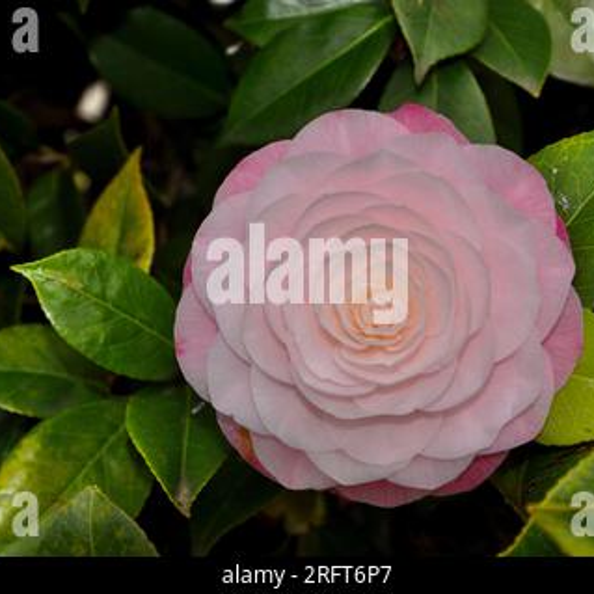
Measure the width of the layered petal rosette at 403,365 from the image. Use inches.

3.4 inches

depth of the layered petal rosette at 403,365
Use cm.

41.5 centimetres

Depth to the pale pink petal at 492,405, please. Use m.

0.415 metres

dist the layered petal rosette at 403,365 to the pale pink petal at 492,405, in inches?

0.8 inches

